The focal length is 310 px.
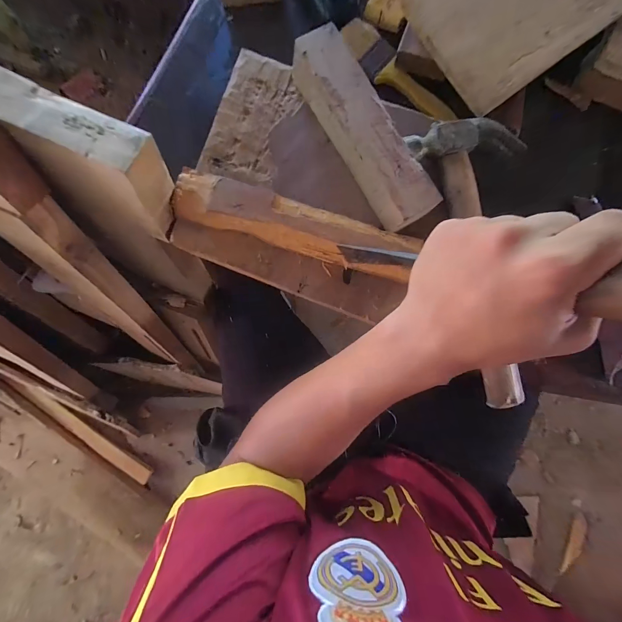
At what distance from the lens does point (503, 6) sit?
315 mm

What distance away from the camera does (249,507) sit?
0.229m

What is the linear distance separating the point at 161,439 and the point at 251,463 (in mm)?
804

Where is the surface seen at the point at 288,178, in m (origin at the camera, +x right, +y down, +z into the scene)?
(-0.022, -0.132, 0.312)

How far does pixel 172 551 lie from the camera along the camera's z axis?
208 millimetres

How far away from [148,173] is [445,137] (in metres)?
0.264

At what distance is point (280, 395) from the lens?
0.279 metres

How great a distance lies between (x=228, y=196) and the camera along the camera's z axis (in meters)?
0.281

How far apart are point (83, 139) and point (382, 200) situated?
0.237 m

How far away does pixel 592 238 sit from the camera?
13.1 cm

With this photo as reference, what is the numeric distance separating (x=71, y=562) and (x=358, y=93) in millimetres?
1346

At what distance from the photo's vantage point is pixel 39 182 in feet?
0.869

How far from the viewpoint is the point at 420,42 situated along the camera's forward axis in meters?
0.315

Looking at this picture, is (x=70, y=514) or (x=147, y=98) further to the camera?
(x=70, y=514)

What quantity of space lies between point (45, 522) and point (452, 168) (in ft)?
4.360

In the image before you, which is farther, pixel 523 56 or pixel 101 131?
pixel 523 56

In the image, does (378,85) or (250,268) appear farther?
(378,85)

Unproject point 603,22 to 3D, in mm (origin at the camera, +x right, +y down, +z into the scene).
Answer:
(303, -299, 324)

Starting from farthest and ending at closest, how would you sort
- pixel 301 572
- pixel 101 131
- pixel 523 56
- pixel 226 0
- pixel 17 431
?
pixel 17 431, pixel 226 0, pixel 523 56, pixel 101 131, pixel 301 572

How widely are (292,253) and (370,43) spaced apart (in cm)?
26.0

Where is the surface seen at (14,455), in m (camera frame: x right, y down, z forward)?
(-0.826, 0.401, 0.872)

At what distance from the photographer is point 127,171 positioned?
219mm

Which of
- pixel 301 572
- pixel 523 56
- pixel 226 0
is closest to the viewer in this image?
pixel 301 572
